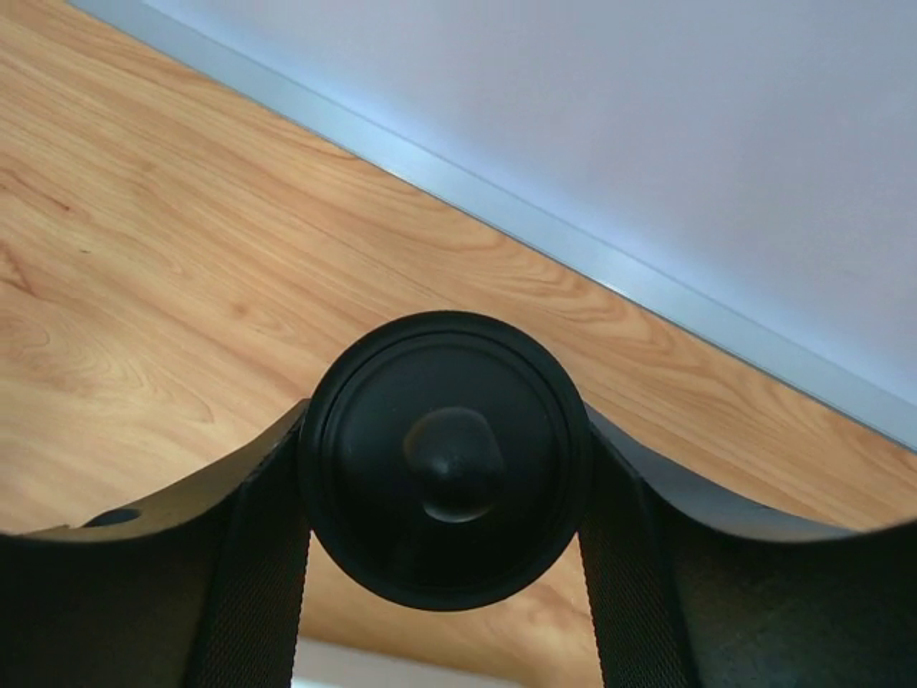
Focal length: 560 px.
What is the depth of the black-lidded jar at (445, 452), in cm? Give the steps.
True size ≈ 5.9 cm
Endpoints: (445, 311), (445, 609)
Size in the image = 609 − 311 = 298 px
Distance = focal length × true size / size in the image = 560 × 5.9 / 298 = 11.1 cm
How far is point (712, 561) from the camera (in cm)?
6.5
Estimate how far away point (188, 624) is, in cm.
6.8
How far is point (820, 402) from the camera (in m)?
0.279
